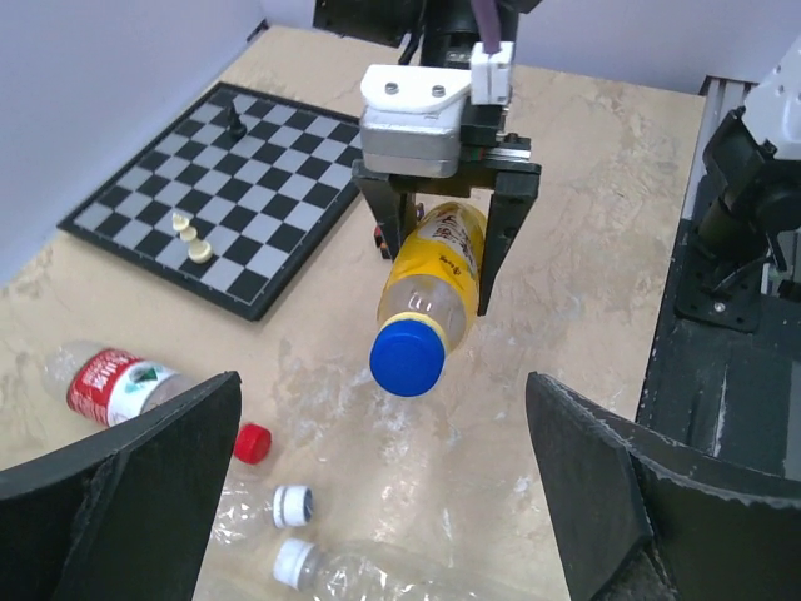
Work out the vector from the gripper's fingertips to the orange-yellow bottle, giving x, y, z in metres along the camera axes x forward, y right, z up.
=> (0.077, 0.018, 0.026)
